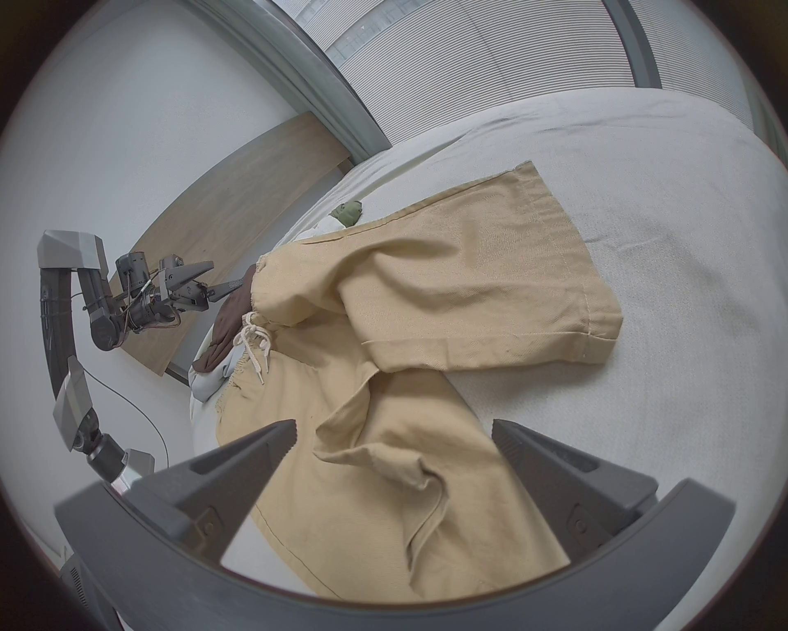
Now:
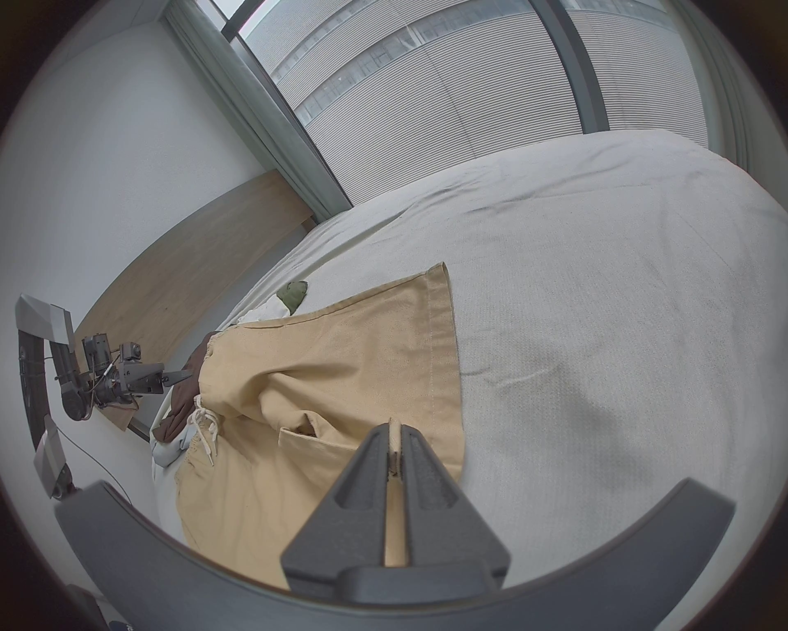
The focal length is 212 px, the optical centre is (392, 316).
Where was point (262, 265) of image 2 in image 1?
[300, 206]
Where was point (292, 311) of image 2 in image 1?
[350, 225]
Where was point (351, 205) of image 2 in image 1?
[391, 144]
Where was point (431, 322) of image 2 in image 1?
[533, 204]
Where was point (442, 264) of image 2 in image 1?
[530, 162]
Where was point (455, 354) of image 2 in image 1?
[570, 224]
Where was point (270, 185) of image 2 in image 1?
[305, 127]
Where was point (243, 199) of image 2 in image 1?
[278, 141]
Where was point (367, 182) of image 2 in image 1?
[409, 120]
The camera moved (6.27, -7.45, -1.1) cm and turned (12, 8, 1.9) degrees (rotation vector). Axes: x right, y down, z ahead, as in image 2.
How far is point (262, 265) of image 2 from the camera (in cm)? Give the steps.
Same point in image 1: (300, 206)
Lens distortion: too large to triangulate
Estimated depth ≈ 101.9 cm
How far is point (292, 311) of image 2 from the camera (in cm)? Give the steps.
Same point in image 1: (350, 225)
Lens distortion: small
With the camera's turn undone = (350, 225) rotated by (-12, -8, -1.9) degrees = (320, 273)
Disparity in y = 273 - 311 = -38 px
Pixels from centre = 273 - 316 = -43 px
Depth = (focal length × move down - pixels from centre × move ahead) / disparity = (212 × (-7.45) - (-43) × (-1.1)) / (-38) = (-1579.4 - 47.3) / (-38) = -1626.7 / (-38) = 42.8 cm
